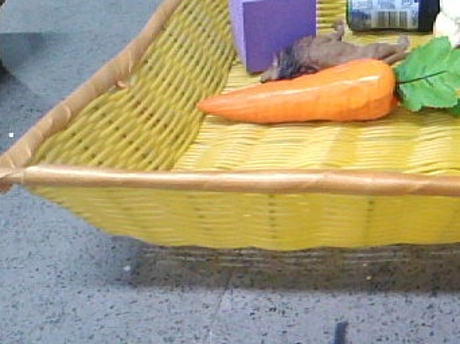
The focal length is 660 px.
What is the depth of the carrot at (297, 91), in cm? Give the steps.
Physical size ≈ 12.6 cm
Endpoints: (219, 94), (394, 88)
Apparent size = √((394 − 219)² + (94 − 88)²) = 175 px
Distance from the camera = focal length × physical size / apparent size = 660 × 12.6 / 175 = 47.5 cm
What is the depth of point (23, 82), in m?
0.59
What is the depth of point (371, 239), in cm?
33.1
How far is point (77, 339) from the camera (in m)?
0.33
